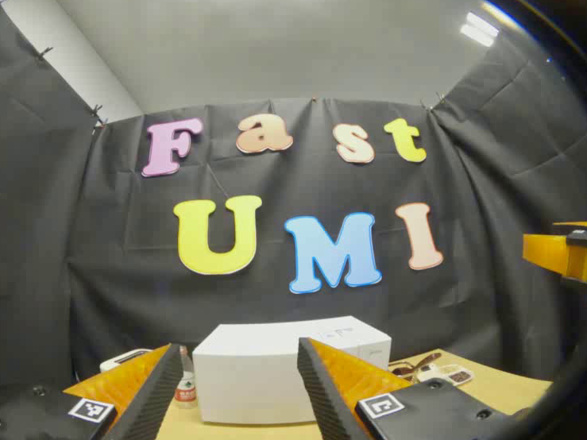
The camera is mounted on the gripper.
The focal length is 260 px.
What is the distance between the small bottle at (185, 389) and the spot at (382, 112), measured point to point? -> approx. 1.687 m
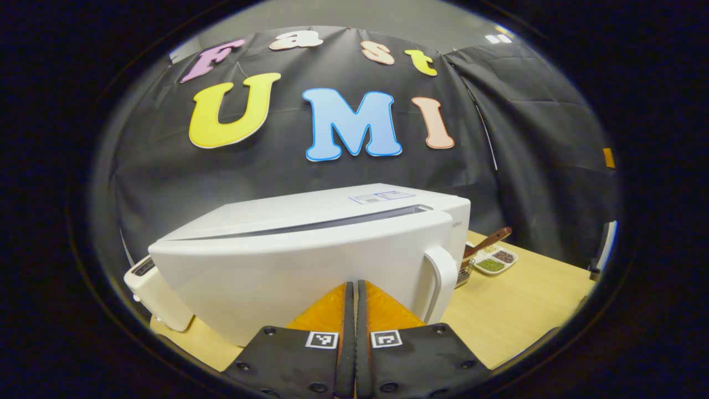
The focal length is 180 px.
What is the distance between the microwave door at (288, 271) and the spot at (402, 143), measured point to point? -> approx. 0.680 m
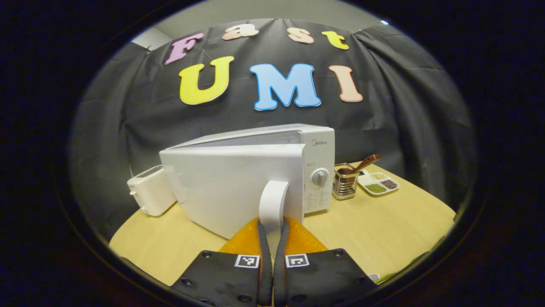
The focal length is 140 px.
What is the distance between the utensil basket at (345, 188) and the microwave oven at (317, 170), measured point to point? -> approx. 0.185 m
